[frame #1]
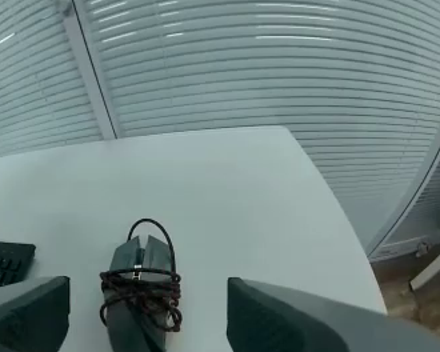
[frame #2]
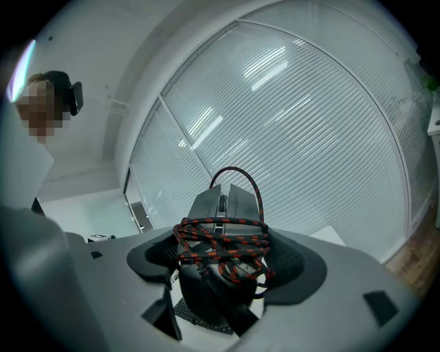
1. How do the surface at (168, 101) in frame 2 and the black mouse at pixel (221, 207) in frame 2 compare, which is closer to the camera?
The black mouse at pixel (221, 207) in frame 2
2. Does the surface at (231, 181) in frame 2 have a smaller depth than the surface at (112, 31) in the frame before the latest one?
No
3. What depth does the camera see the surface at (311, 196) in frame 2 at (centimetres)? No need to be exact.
43 cm
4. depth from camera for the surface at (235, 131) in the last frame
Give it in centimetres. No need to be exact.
59 cm
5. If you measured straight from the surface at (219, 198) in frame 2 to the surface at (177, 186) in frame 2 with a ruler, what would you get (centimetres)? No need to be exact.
85 cm
